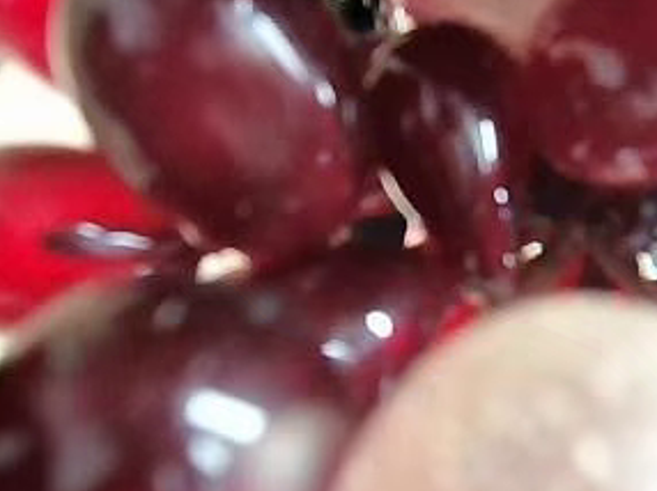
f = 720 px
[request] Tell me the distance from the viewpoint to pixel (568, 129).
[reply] About 9.5 cm
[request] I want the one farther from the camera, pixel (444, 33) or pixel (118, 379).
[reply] Pixel (444, 33)
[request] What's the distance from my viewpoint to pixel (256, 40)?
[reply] About 9.1 cm
